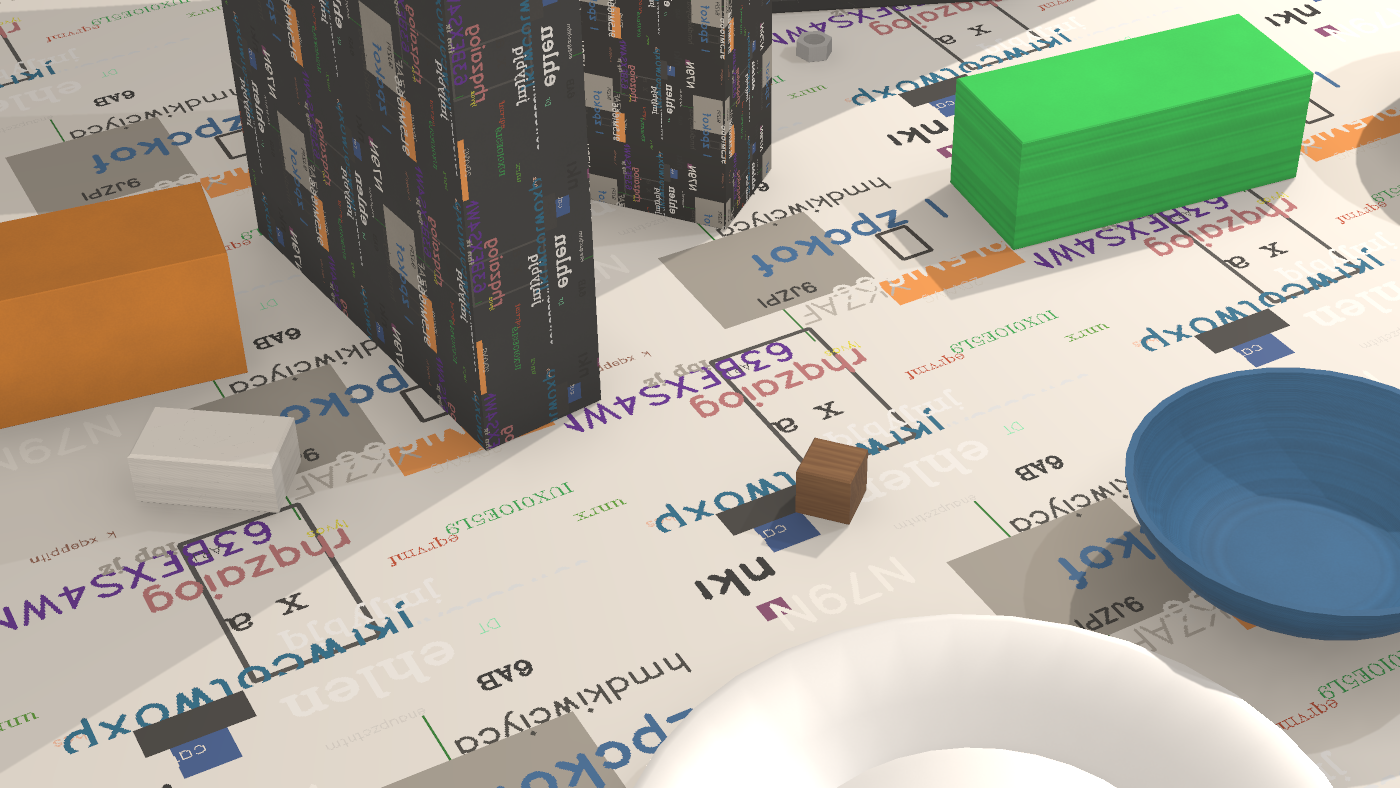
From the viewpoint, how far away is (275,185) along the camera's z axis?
3.225 ft

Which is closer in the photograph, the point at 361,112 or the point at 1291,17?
the point at 361,112

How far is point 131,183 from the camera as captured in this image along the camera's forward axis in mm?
1059

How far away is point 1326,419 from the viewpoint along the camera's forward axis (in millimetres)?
867

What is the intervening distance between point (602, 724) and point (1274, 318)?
1.186ft

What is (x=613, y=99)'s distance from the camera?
1002mm

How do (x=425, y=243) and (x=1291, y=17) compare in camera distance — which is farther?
(x=1291, y=17)

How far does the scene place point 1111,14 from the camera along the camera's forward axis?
1172mm

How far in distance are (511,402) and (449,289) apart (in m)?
0.055

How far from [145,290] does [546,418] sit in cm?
16.7

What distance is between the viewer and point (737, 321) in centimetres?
96.5

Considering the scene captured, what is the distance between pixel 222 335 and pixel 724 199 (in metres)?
0.231

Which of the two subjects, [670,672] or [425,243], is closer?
[670,672]

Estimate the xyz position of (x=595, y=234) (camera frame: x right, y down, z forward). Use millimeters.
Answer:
(-47, -72, 1019)

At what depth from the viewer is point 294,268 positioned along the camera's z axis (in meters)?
1.001

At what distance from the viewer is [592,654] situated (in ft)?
2.651

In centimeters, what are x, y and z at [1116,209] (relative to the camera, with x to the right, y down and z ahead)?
(18.6, -8.3, 101.4)
